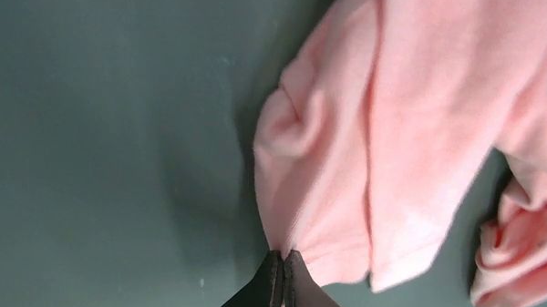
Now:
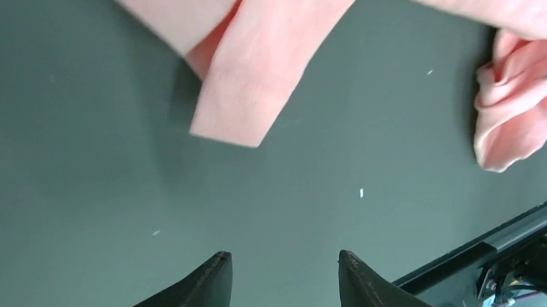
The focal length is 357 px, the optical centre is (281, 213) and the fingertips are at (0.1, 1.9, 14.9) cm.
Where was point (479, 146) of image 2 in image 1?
[475, 294]
